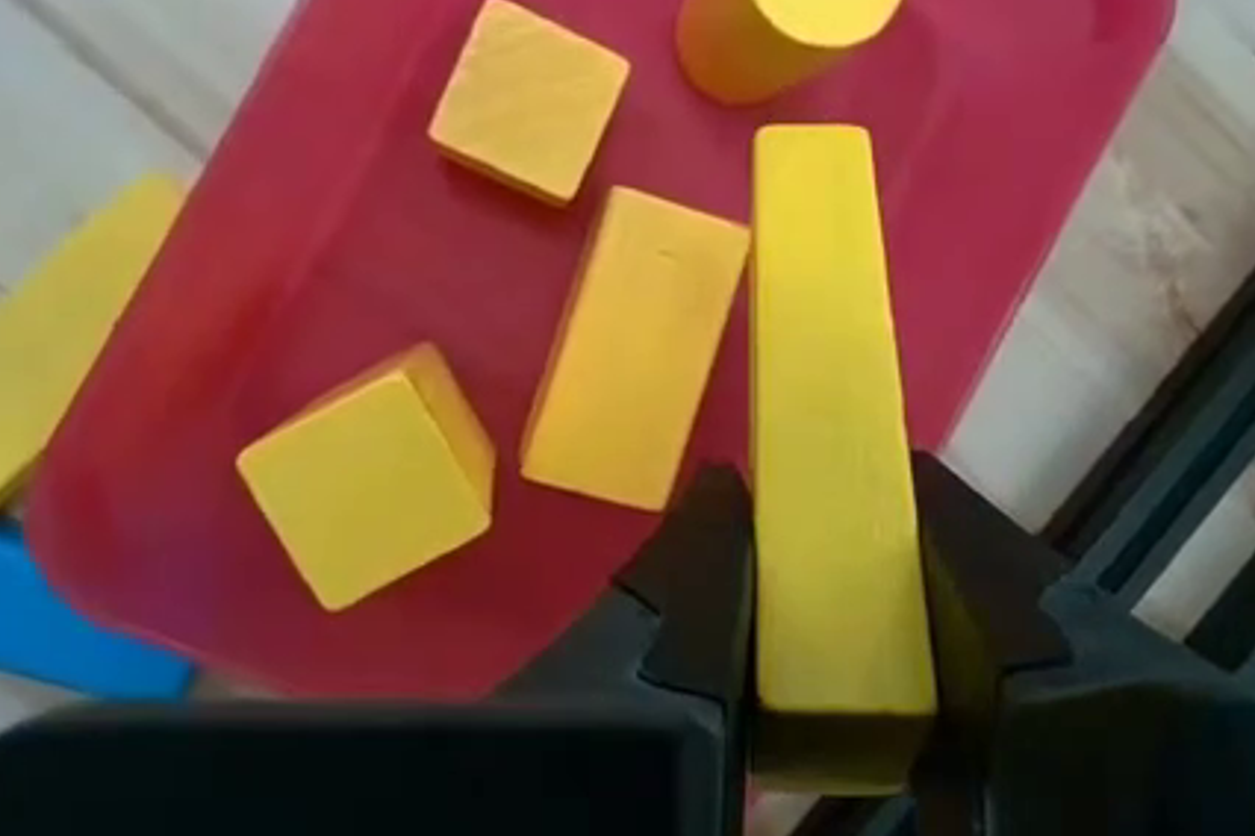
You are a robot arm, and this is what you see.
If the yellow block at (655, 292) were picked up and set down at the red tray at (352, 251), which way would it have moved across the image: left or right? Left.
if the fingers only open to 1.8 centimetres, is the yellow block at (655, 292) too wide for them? Yes.
